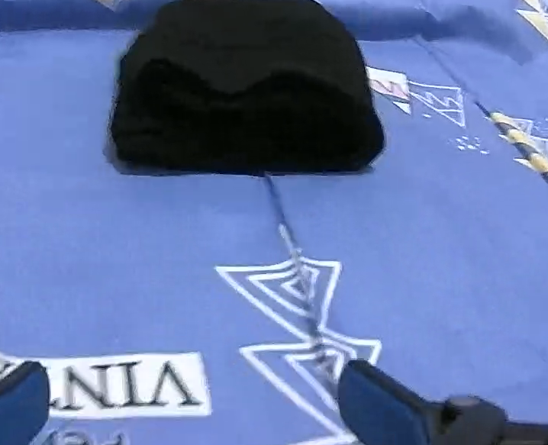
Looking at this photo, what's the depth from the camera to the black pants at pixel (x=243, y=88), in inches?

16 inches

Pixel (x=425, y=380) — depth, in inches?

12 inches

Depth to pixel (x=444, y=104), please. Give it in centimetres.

58 centimetres

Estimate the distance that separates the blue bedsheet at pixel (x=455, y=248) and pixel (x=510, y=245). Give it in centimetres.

5 centimetres

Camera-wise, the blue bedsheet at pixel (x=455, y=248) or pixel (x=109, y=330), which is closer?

Pixel (x=109, y=330)

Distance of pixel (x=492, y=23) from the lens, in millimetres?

723 millimetres

